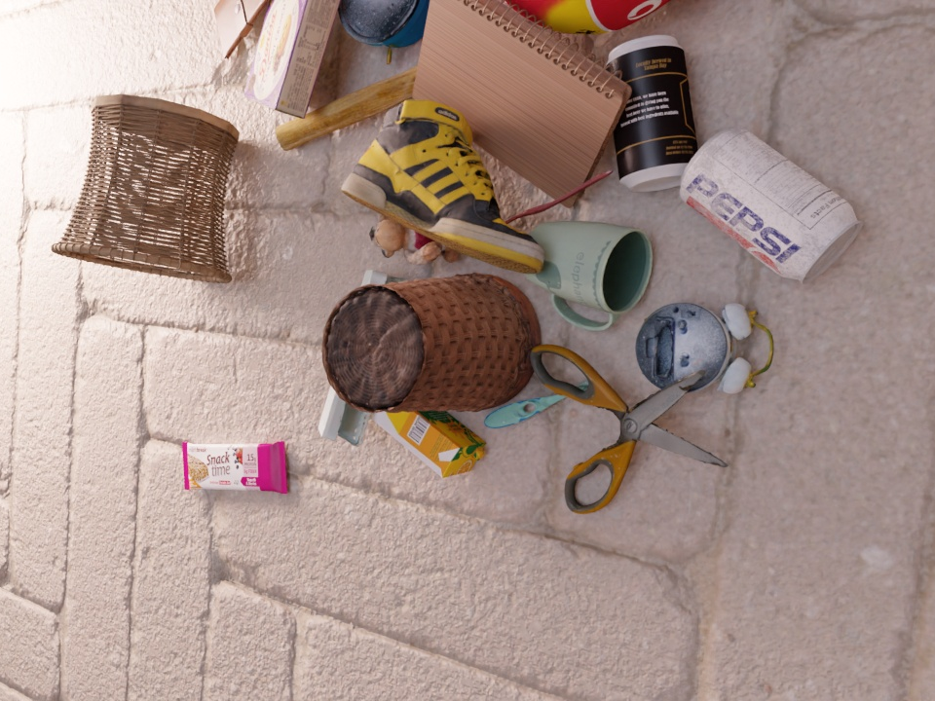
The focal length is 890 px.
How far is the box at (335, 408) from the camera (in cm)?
101.8
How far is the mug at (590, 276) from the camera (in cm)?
87.4
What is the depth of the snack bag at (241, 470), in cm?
121.2
